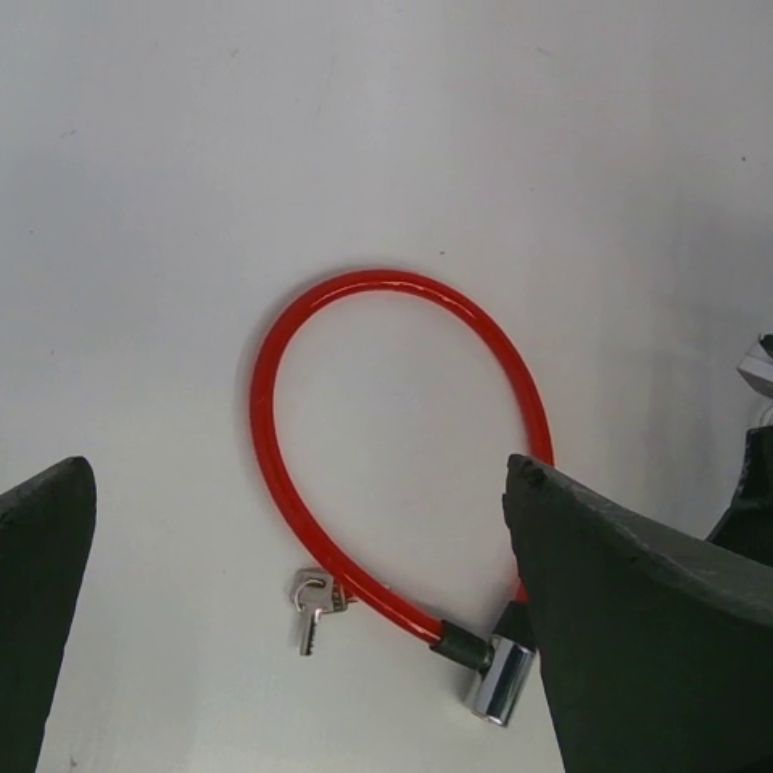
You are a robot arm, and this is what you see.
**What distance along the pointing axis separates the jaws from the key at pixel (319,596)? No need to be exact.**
~6cm

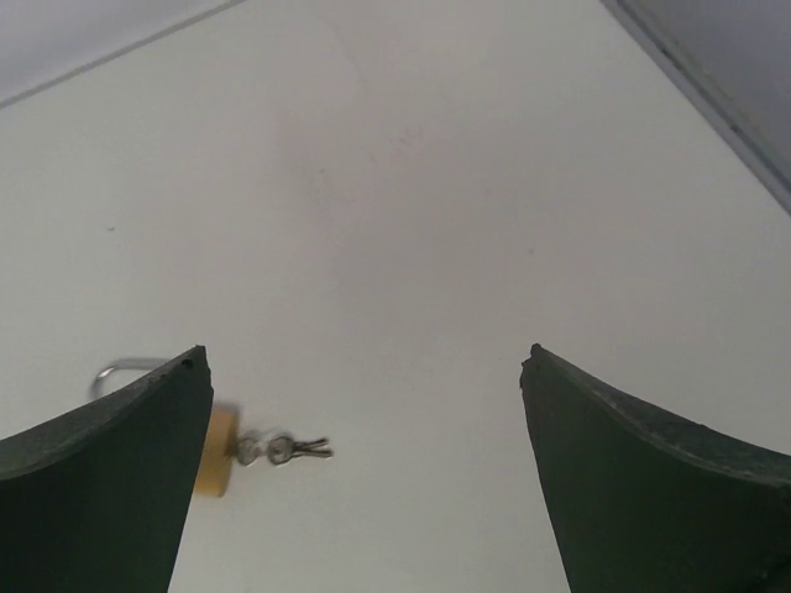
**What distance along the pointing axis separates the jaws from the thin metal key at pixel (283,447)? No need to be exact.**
~7cm

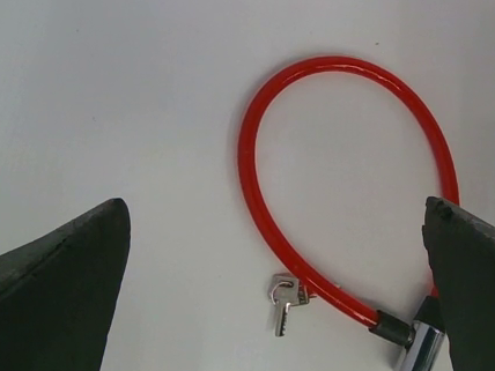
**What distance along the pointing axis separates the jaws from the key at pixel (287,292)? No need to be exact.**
~6cm

